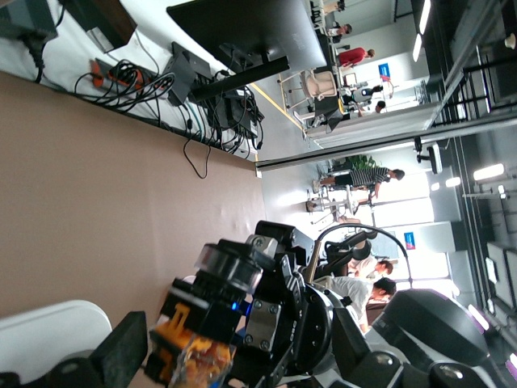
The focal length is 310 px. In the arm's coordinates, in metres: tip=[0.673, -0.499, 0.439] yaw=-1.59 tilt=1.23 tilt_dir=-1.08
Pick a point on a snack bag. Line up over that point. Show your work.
Snack bag: pixel (194, 343)
Going straight down, the gripper lands at: (226, 316)
Offset right in the picture: about -0.016 m
Offset up in the picture: about -0.013 m
Picture right, in the arm's axes = (cos(yaw), sin(yaw)) = (cos(-1.59), sin(-1.59)) = (-0.019, -1.000)
Picture up, in the arm's axes = (-sin(yaw), cos(yaw)) = (1.000, -0.019)
Move = offset right * picture right + offset up * picture up = -0.016 * (-0.019, -1.000) + (-0.013) * (1.000, -0.019) = (-0.013, 0.016) m
Target = tip + move = (0.673, -0.499) + (-0.013, 0.016) = (0.660, -0.483) m
Distance to move = sqrt((-0.013)^2 + 0.016^2) = 0.021 m
Lined up to begin with (within 0.02 m)? 0.021 >= 0.02, so no
